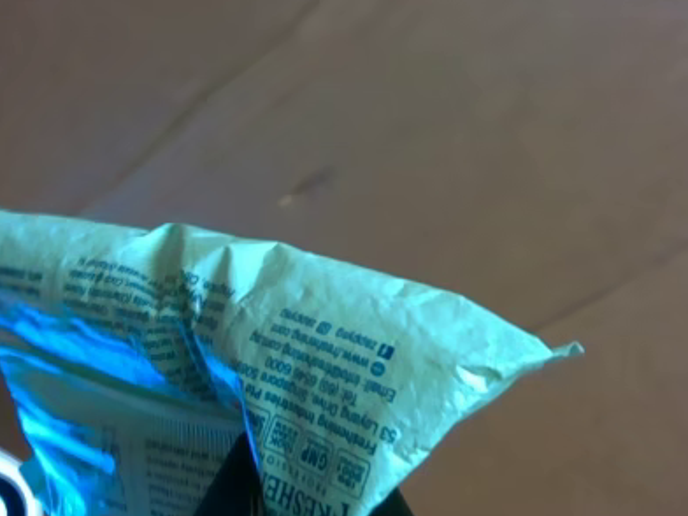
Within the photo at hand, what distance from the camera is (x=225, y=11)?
0.586 ft

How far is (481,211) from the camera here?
204 millimetres

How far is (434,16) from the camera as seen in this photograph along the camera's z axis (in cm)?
17.7

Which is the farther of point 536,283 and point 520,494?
point 520,494

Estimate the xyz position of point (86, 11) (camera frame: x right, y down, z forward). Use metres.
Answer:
(-0.084, -0.080, 0.180)

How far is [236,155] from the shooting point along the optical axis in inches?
7.81

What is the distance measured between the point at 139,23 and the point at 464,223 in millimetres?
129

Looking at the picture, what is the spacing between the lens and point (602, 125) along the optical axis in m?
0.189

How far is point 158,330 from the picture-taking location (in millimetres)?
91

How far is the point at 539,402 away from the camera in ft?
0.782

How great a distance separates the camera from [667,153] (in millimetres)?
192

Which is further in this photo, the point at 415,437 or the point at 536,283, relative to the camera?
the point at 536,283

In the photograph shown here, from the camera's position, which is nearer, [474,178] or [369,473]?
[369,473]

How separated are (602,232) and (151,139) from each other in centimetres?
16.2

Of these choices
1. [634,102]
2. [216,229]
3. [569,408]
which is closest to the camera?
[634,102]

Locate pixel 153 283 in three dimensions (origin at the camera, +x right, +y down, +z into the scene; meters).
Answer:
(-0.031, 0.004, 0.091)

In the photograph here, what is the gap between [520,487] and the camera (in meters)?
0.259

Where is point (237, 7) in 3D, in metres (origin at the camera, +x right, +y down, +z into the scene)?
(-0.034, -0.079, 0.178)

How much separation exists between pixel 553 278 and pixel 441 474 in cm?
10.6

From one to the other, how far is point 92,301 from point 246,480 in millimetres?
41

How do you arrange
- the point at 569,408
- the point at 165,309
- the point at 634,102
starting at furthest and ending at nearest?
the point at 569,408
the point at 634,102
the point at 165,309

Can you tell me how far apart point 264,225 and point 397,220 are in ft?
0.160

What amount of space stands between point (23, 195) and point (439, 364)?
19.4 centimetres
